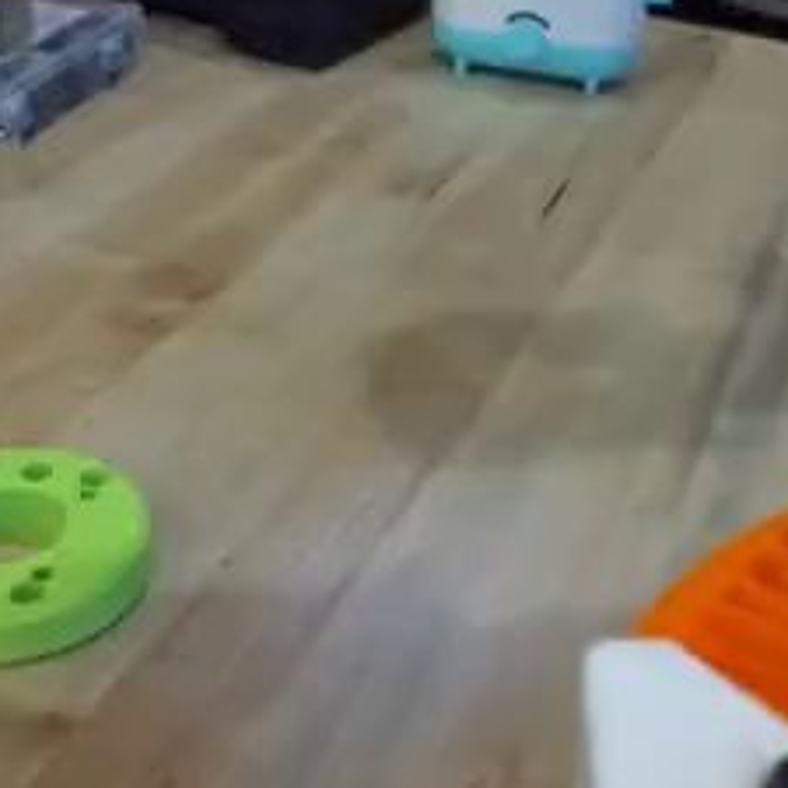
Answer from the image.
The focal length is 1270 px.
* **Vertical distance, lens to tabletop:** 28.4 cm.
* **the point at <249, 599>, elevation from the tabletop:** 0.0 cm.
